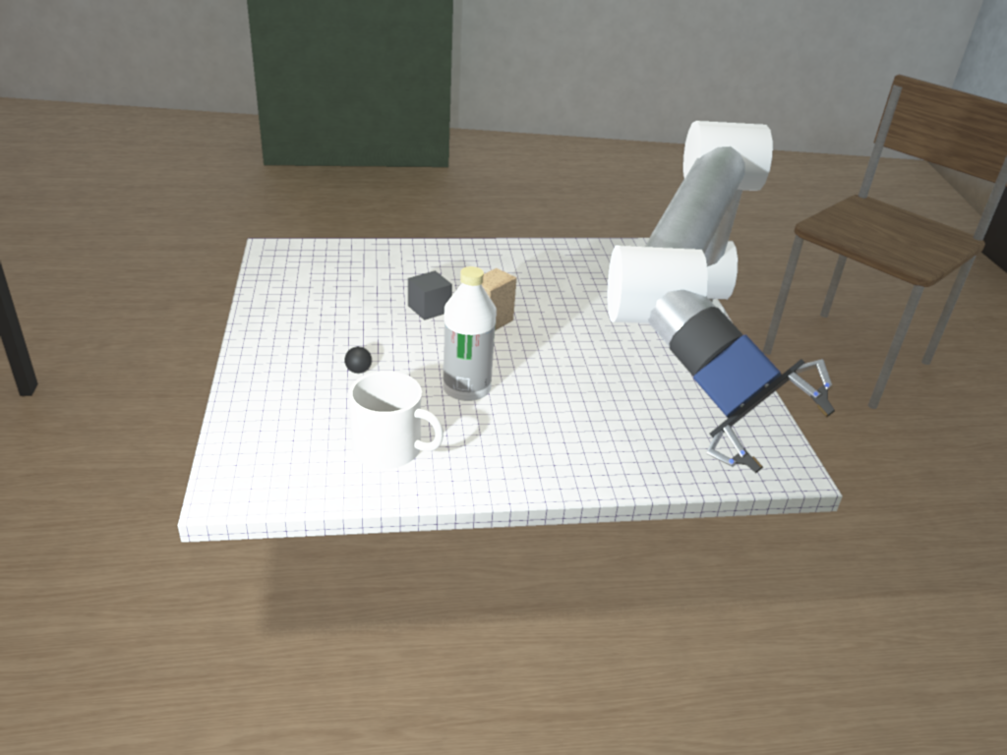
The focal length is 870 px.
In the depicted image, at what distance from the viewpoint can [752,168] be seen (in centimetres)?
119.7

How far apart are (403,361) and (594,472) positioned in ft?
1.145

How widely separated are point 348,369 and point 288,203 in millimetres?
2557

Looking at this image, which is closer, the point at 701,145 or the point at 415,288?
the point at 701,145

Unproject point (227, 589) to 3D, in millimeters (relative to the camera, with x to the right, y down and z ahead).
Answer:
(-621, 477, 1963)

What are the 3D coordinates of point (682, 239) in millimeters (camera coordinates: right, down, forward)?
(216, -166, 1049)

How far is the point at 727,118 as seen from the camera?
4399 millimetres

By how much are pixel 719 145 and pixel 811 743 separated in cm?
122.7

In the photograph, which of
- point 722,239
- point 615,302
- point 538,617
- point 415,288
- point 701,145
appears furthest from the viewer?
point 538,617

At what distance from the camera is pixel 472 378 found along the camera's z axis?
3.937 ft

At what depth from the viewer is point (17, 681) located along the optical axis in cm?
174.2

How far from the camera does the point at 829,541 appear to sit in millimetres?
2206

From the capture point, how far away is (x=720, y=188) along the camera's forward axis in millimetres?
1131

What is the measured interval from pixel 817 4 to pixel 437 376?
366.1 cm

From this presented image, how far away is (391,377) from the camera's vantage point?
1118mm

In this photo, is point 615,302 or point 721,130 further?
point 721,130

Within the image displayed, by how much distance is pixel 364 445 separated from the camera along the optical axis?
3.548 ft
